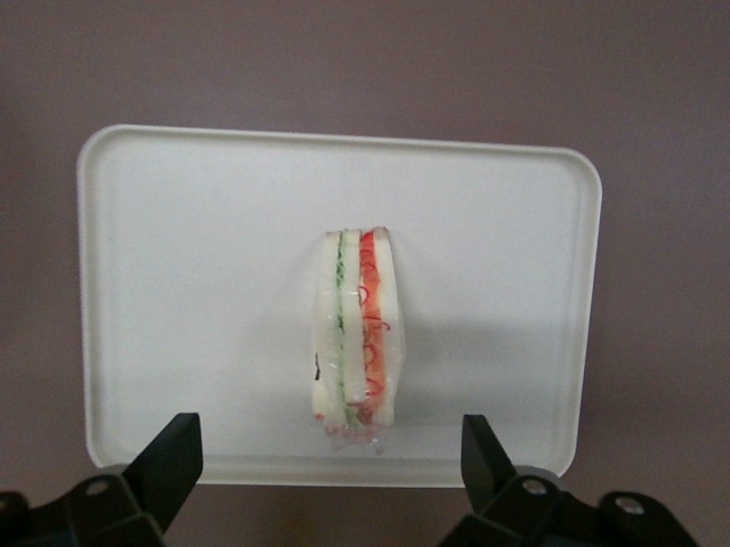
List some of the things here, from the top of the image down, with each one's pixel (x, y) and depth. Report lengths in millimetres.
1. white tray: [199, 247]; 323 mm
2. wrapped sandwich: [358, 339]; 267 mm

